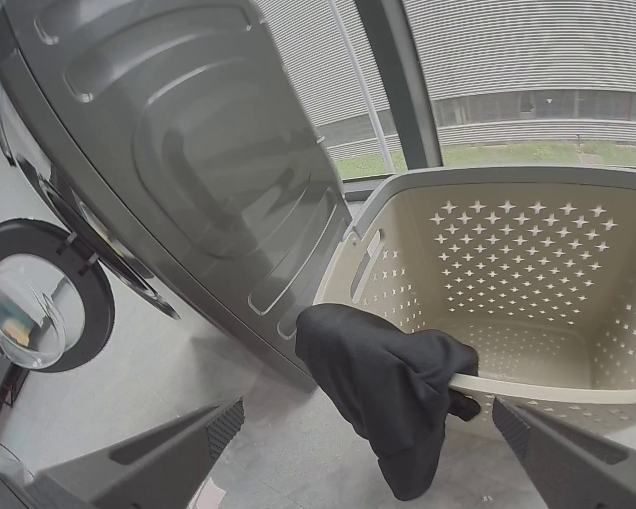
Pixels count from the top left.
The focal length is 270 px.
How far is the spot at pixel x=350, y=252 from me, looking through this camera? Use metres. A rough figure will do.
0.30 meters
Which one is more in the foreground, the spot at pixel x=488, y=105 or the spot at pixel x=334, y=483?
the spot at pixel x=334, y=483
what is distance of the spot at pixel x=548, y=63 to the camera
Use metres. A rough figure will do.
0.44 meters
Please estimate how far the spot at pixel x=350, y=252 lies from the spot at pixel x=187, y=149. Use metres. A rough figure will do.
0.24 meters
